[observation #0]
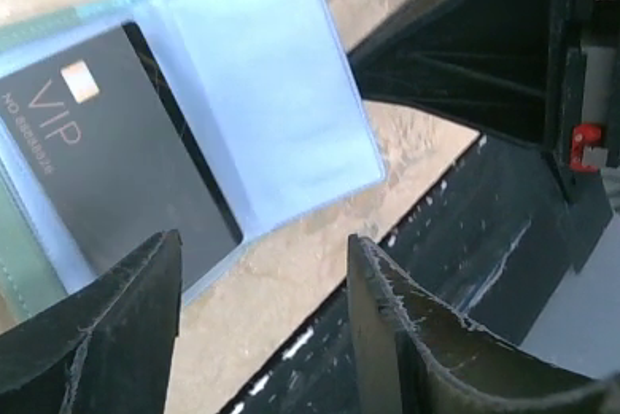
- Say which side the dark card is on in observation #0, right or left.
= left
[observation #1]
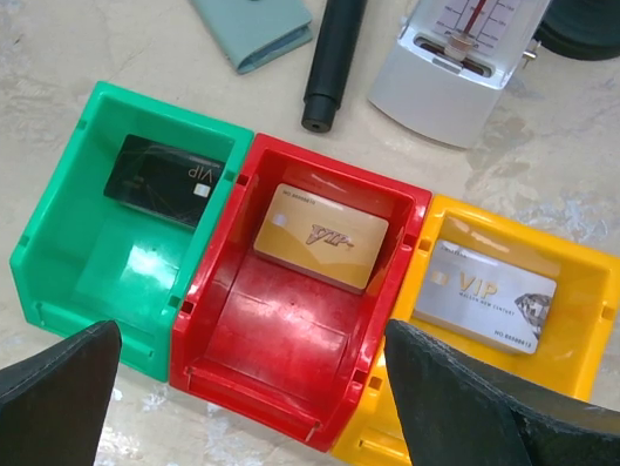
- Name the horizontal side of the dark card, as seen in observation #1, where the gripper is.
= right
